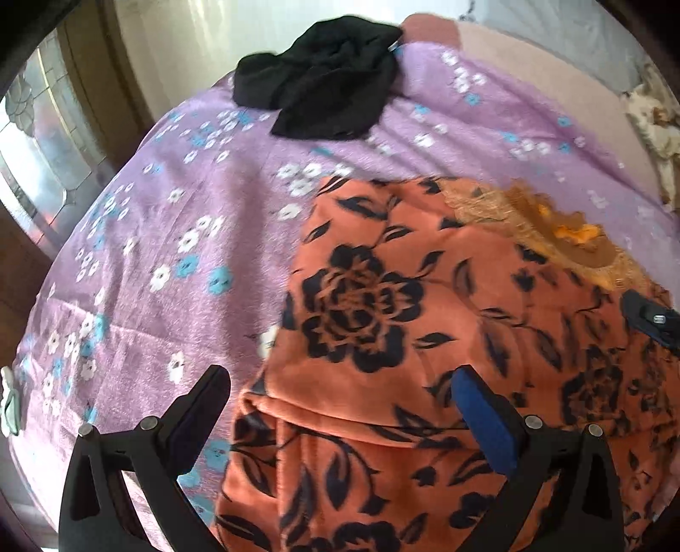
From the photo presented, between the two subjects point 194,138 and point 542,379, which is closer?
point 542,379

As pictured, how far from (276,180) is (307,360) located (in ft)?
0.63

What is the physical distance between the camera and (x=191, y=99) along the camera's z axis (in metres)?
0.41

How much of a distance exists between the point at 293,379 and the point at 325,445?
3.7 cm

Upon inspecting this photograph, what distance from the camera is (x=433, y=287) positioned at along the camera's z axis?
155mm

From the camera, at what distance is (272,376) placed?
0.12m

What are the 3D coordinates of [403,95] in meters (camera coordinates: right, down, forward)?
(0.106, -0.321, 0.327)

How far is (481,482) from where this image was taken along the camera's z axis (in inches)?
3.72

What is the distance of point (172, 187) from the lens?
0.26m

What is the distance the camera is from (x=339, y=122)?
27.4 centimetres

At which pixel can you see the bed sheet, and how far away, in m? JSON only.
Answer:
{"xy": [170, 238], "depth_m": 0.211}

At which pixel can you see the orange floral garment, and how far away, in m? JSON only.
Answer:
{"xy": [425, 323], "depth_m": 0.142}

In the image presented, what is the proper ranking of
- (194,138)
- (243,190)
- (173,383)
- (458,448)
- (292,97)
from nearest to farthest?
(458,448)
(173,383)
(243,190)
(292,97)
(194,138)

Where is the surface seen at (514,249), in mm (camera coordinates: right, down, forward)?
(133, -32, 164)

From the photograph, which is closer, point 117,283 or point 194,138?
point 117,283

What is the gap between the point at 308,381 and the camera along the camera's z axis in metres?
0.12

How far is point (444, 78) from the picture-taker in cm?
28.7

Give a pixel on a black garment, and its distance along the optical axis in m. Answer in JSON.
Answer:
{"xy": [323, 81], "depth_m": 0.264}

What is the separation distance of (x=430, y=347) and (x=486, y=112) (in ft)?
1.34

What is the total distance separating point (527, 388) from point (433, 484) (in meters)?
0.07
